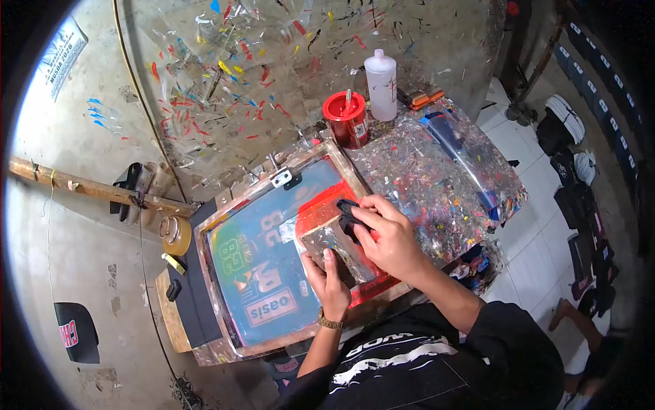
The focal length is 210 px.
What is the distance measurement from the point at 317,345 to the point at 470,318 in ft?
0.955

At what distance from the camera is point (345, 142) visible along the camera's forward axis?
1.962 feet

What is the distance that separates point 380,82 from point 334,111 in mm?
157

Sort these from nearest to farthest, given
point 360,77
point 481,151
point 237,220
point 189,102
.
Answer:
point 189,102 < point 481,151 < point 360,77 < point 237,220

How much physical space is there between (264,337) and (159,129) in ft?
2.124

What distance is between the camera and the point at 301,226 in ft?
1.844

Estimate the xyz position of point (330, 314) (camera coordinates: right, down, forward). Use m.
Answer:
(0.000, 0.182, 0.333)

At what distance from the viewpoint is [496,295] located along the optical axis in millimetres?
831

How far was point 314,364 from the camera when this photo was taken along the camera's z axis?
33.7 cm

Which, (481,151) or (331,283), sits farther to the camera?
(481,151)

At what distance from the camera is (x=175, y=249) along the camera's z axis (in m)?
0.638

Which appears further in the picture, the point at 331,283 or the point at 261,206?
the point at 261,206

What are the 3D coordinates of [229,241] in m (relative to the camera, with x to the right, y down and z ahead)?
(-0.327, 0.105, 0.620)

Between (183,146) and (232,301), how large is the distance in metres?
0.496

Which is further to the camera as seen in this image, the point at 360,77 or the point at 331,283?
the point at 360,77

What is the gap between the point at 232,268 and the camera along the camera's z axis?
1.921 feet

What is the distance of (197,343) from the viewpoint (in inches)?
21.24

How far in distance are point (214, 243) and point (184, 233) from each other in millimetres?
158

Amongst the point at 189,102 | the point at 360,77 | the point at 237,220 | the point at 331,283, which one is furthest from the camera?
the point at 237,220

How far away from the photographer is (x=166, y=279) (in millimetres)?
659

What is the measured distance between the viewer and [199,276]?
606 mm

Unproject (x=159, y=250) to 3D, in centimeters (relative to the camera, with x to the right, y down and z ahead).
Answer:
(-87.0, 21.3, 79.0)

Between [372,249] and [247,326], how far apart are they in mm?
477
